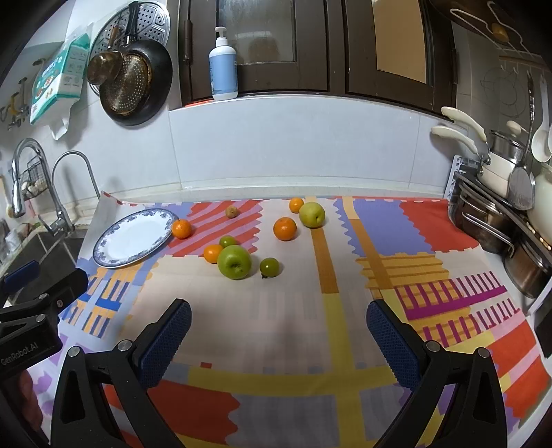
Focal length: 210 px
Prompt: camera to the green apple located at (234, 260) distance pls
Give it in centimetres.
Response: Maybe 28.7 centimetres.

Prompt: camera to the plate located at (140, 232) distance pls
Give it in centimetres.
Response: Maybe 41.6 centimetres.

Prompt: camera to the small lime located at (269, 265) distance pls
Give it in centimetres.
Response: Maybe 30.1 centimetres.

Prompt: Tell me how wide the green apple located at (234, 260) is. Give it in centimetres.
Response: 4.9 centimetres, roughly.

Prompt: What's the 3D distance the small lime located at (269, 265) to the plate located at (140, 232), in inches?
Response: Around 13.0 inches, point to point.

